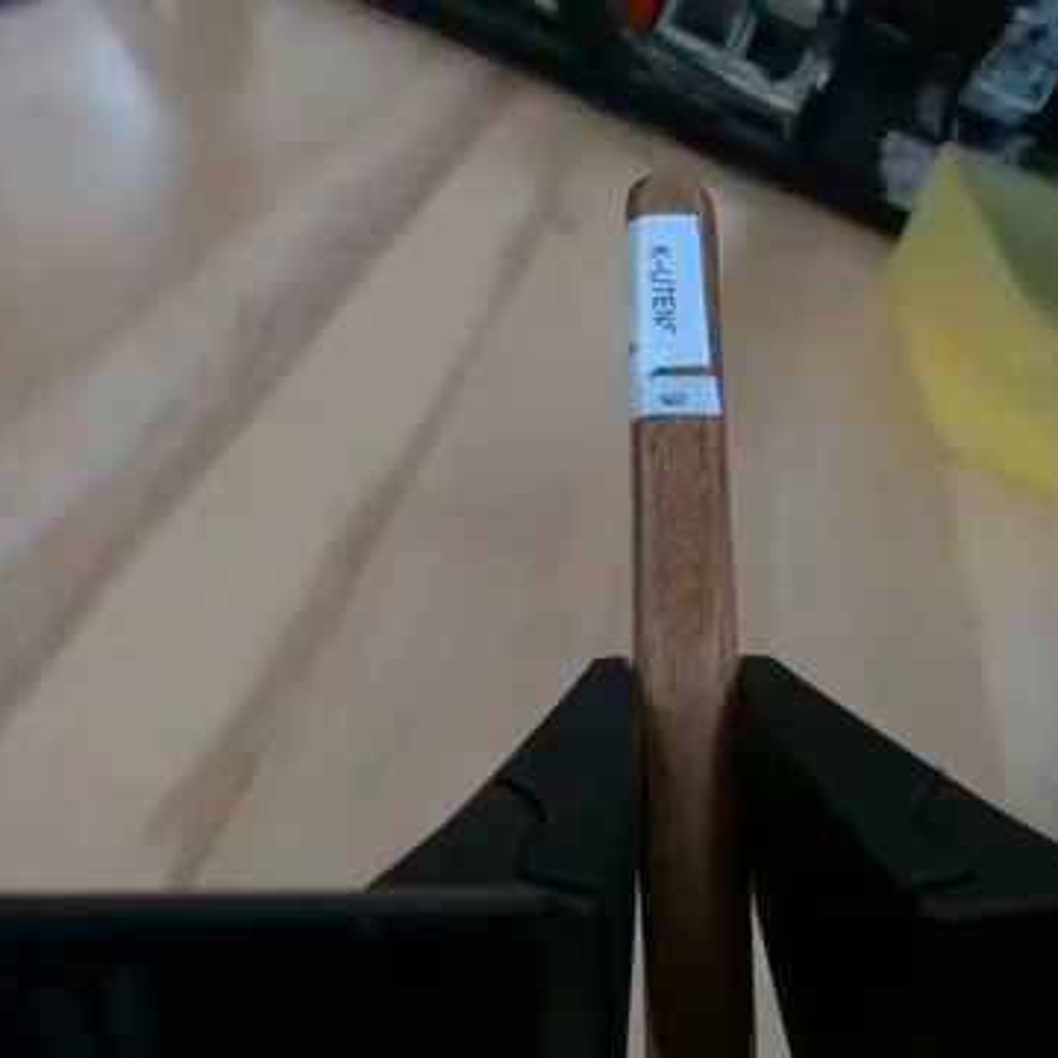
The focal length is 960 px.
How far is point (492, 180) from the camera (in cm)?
42.8
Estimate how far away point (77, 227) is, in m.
0.300
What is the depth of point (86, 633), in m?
0.208
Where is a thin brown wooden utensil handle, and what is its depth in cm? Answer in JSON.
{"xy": [695, 912], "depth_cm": 9.2}
